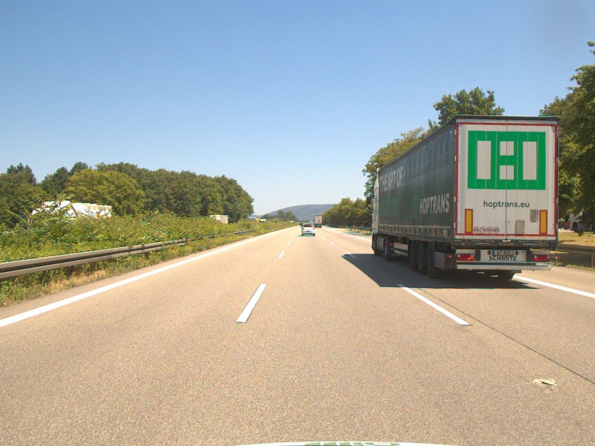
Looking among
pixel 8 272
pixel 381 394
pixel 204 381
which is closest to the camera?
pixel 381 394

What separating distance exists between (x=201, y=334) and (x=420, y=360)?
3.23 m

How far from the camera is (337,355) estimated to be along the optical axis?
7030 millimetres

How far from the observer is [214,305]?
37.4ft

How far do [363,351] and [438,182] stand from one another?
32.1ft

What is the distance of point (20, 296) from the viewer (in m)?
12.2

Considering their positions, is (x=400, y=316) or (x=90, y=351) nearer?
(x=90, y=351)

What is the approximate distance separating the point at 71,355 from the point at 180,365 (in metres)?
1.39

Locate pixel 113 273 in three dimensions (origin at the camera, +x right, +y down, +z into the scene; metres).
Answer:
(-5.70, 1.50, 18.85)

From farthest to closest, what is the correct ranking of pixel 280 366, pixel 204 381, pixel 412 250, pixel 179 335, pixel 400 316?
pixel 412 250
pixel 400 316
pixel 179 335
pixel 280 366
pixel 204 381

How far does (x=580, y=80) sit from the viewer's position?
28.5m

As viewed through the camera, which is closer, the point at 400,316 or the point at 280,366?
the point at 280,366

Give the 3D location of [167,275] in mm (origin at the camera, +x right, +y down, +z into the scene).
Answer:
(-3876, 1491, 18072)

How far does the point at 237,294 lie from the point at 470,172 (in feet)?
18.7

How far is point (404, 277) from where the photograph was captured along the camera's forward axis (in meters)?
17.5

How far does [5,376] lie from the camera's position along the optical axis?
620cm

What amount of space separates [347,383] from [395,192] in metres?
18.2

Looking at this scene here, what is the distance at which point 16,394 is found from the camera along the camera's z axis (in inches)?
220

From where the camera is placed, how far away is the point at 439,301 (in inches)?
473

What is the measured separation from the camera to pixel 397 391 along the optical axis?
5.54 metres

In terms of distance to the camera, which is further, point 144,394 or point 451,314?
point 451,314

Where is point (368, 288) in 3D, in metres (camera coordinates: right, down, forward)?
(1.72, 1.51, 14.48)

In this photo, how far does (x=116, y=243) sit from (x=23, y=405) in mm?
15910
